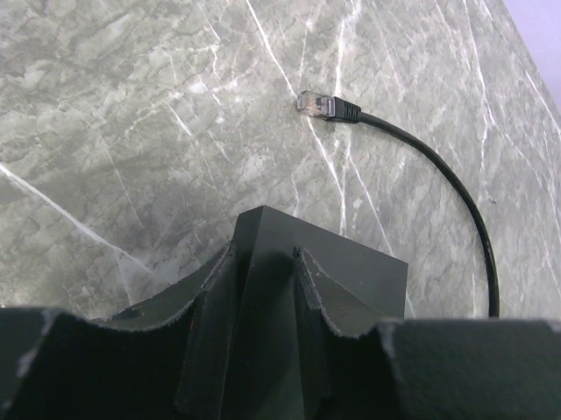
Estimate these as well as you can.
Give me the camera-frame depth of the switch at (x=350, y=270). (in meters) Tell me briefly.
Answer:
The switch at (x=350, y=270) is at a depth of 0.170 meters.
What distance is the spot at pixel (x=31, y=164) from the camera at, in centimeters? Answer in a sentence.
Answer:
The distance between the lens and the spot at pixel (x=31, y=164) is 12.8 centimeters.
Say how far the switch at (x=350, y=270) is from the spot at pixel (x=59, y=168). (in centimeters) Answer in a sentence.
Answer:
The spot at pixel (x=59, y=168) lies at a distance from the switch at (x=350, y=270) of about 13.5 centimeters.
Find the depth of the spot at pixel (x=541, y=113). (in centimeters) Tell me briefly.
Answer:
The spot at pixel (x=541, y=113) sits 42.3 centimeters from the camera.
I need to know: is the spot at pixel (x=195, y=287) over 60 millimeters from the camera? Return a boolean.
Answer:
True
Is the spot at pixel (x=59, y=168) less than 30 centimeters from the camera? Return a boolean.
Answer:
True
